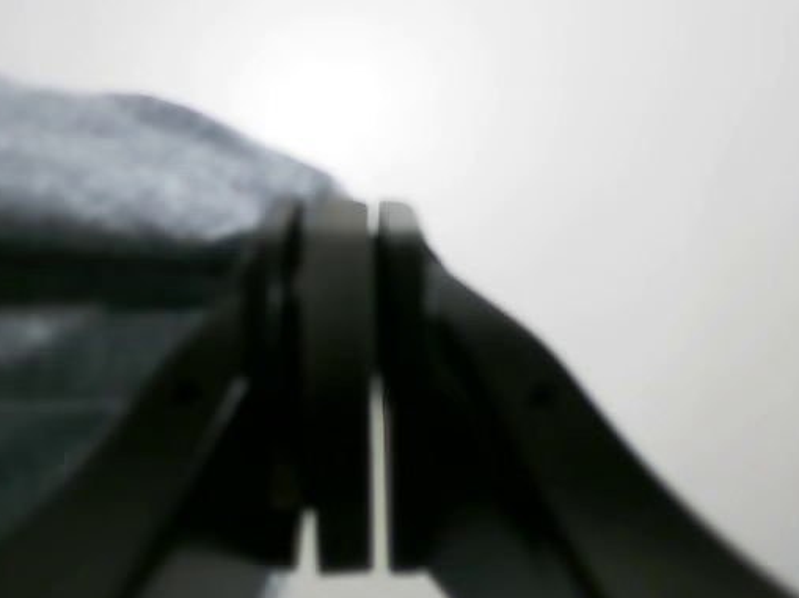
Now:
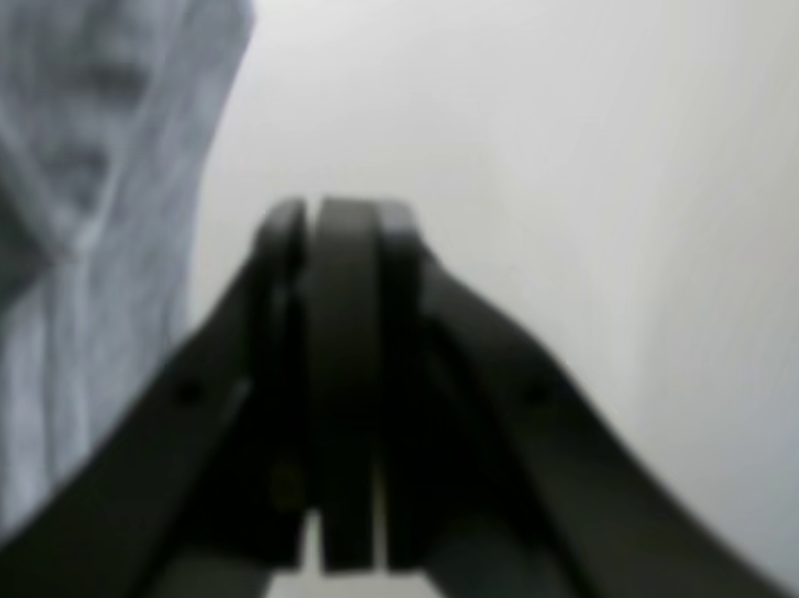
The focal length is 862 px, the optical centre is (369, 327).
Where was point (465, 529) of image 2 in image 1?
on the gripper
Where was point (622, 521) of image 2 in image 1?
on the gripper
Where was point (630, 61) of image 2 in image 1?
hidden
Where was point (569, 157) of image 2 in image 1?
hidden
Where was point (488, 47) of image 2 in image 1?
hidden
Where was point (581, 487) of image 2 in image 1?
on the gripper
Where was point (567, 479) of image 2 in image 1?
on the gripper
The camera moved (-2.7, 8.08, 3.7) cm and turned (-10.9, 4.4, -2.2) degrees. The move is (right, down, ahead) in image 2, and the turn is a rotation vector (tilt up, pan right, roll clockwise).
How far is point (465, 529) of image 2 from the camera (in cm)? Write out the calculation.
Match in image 1: it moves with the camera, so can't triangulate
Depth ~ 8.8 cm
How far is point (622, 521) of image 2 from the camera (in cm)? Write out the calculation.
Match in image 1: it moves with the camera, so can't triangulate
Depth ~ 6.8 cm
